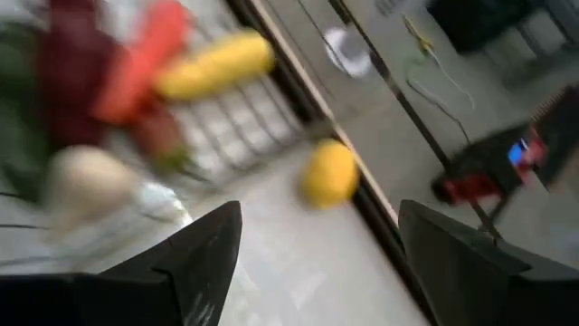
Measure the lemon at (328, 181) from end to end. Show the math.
Real span ~ 6.9 cm
Edges: (315, 205), (347, 148)
Span in pixels = sqrt((347 - 315)**2 + (205 - 148)**2) = 65 px
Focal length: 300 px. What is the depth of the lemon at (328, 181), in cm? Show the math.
Distance from the camera = focal length * real span / span in pixels = 300 * 6.9 / 65 = 31.8 cm
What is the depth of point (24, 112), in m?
0.206
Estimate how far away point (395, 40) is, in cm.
197.1
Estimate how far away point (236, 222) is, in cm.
10.1
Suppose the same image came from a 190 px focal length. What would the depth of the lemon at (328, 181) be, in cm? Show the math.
Distance from the camera = focal length * real span / span in pixels = 190 * 6.9 / 65 = 20.2 cm
